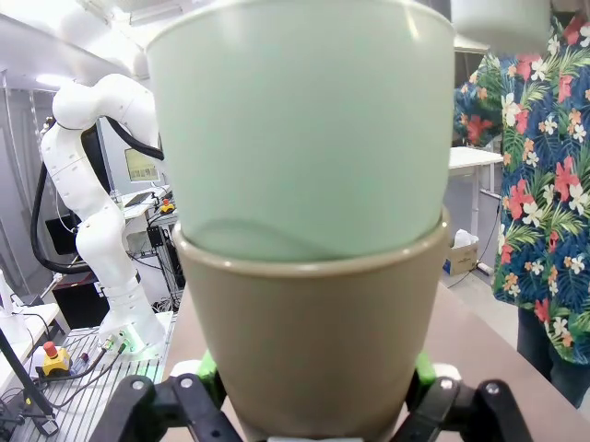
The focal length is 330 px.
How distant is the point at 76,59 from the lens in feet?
10.379

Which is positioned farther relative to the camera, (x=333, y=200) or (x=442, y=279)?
(x=442, y=279)

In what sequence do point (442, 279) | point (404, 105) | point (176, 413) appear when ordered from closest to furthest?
point (404, 105) → point (176, 413) → point (442, 279)

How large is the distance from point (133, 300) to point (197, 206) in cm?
87.4

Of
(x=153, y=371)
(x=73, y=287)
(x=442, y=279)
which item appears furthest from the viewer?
(x=442, y=279)

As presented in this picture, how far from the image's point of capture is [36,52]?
2.460m

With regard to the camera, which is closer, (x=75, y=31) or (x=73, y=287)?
(x=73, y=287)

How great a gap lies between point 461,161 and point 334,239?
2145 millimetres

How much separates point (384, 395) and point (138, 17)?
4010mm

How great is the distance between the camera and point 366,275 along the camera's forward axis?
64 millimetres

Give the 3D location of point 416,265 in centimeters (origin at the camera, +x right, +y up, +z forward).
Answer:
(2.6, -0.7, 6.9)

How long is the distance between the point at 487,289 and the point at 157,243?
2.435m

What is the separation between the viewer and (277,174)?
0.059 m

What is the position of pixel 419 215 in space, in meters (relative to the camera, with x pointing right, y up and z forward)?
(0.027, 0.004, 0.068)

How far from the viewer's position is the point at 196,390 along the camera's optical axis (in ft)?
0.295

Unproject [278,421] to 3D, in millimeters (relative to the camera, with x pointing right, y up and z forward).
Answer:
(-5, -54, 86)

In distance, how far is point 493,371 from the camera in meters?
0.424

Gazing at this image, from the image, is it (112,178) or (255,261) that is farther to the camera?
(112,178)

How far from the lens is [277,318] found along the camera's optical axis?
2.69 inches

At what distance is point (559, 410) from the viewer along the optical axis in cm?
31.3

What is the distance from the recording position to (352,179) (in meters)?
0.059

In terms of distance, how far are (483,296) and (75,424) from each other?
7.611 feet

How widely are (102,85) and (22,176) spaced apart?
3.917 m
